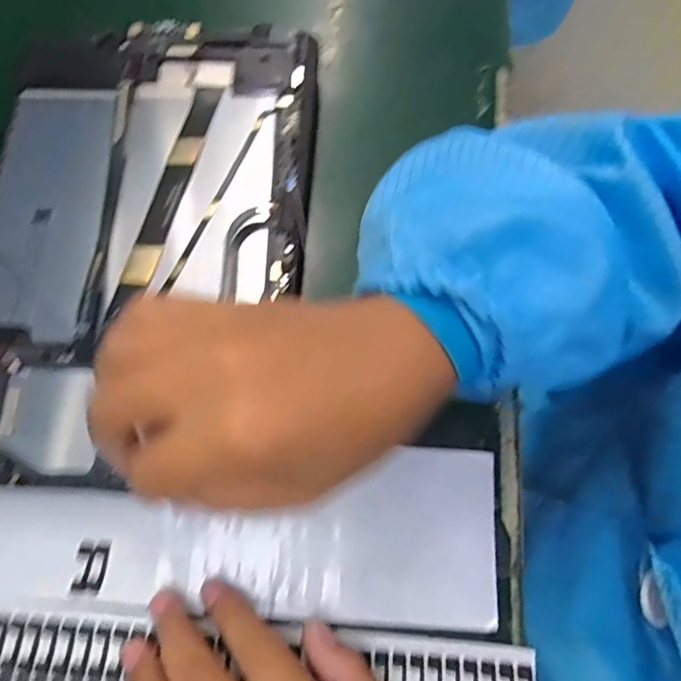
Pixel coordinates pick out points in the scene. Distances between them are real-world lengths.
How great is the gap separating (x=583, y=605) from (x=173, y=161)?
27.9 cm

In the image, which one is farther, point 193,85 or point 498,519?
point 193,85

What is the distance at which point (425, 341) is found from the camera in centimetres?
18.3

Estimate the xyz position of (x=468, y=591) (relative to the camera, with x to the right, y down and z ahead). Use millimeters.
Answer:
(52, 103, 230)

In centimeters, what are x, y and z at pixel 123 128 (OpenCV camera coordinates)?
(-10.9, -10.6, 26.4)

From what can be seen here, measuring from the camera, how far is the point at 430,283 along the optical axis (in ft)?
0.609

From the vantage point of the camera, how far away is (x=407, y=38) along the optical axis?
35.9cm

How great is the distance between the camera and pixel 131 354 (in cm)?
16.9

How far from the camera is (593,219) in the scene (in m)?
0.194

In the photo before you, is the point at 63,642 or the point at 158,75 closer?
the point at 63,642

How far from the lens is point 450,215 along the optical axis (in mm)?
199

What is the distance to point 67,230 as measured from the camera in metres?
0.249

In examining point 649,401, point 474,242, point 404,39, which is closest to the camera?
point 474,242

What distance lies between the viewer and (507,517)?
0.791ft

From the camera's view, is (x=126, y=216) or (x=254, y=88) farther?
(x=254, y=88)

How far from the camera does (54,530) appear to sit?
0.748 feet

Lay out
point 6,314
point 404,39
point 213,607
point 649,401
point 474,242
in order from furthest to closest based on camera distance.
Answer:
point 404,39, point 649,401, point 6,314, point 213,607, point 474,242

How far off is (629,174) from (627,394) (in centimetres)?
12.6

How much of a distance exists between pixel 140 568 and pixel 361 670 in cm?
9.9

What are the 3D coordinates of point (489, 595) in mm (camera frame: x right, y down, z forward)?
(61, 105, 229)

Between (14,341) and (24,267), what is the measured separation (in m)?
0.037

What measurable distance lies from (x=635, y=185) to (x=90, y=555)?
0.264 m

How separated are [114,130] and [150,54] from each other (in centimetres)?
4.9
